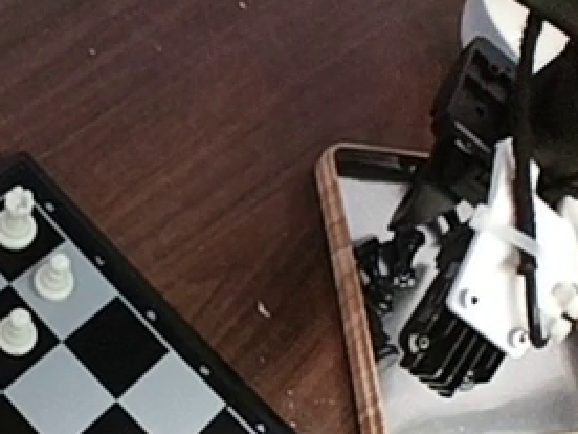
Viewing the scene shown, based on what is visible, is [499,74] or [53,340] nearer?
[53,340]

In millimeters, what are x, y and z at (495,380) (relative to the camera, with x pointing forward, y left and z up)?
(362, -112, -86)

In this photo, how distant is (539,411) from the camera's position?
0.364 m

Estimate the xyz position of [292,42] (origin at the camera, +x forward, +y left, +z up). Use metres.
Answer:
(0.420, -0.003, 0.105)

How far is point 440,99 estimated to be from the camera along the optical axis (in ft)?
0.920

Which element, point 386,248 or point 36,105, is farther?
point 386,248

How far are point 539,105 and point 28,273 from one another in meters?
0.212

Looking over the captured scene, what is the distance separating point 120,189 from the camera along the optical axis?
1.062ft

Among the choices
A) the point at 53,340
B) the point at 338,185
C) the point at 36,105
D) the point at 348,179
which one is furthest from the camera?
the point at 348,179

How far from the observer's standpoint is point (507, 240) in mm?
243

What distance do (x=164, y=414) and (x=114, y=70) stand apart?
18.3 centimetres

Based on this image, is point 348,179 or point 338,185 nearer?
point 338,185

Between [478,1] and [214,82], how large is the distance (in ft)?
0.584

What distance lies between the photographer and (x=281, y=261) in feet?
1.122

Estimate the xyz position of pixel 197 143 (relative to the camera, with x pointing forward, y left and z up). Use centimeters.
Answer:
(35.4, 4.6, 3.7)

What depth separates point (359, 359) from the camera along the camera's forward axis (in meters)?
0.321

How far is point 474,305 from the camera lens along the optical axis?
237mm

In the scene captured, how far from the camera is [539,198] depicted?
0.884 ft

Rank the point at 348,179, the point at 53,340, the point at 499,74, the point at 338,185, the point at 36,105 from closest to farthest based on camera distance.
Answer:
the point at 53,340
the point at 499,74
the point at 36,105
the point at 338,185
the point at 348,179

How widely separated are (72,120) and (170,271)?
90mm

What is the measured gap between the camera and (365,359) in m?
0.320

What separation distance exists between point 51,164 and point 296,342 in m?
0.141

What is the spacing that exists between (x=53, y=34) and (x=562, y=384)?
1.125ft
